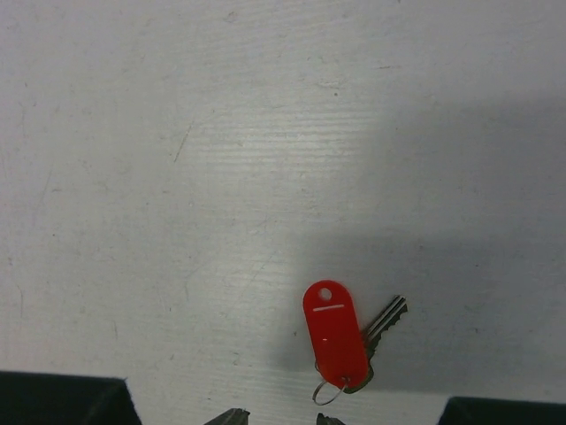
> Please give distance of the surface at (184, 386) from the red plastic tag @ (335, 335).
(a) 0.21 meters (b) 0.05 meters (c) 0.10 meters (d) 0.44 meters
(c) 0.10 meters
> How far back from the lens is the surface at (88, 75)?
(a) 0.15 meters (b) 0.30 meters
(a) 0.15 meters
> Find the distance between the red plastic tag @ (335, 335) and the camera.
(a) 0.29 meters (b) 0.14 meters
(b) 0.14 meters
